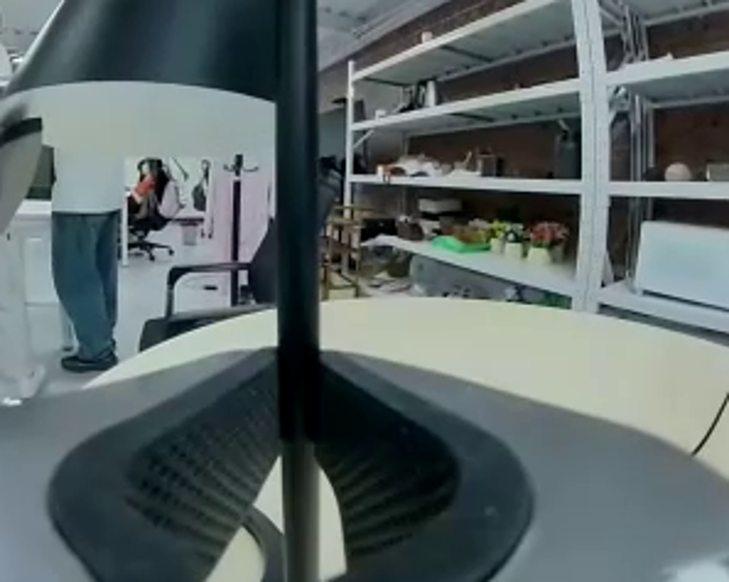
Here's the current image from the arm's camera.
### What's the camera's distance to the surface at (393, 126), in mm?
From the viewpoint of this photo, the surface at (393, 126) is 2384 mm away.

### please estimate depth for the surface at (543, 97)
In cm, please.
From the lens, the surface at (543, 97) is about 140.5 cm away.

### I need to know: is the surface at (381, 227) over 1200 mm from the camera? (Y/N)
Y

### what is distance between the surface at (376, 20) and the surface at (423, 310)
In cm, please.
The distance of the surface at (376, 20) from the surface at (423, 310) is about 359.4 cm.

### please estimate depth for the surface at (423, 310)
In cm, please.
From where the picture was taken, the surface at (423, 310) is about 79.5 cm away.

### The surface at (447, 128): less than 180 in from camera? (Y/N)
Y

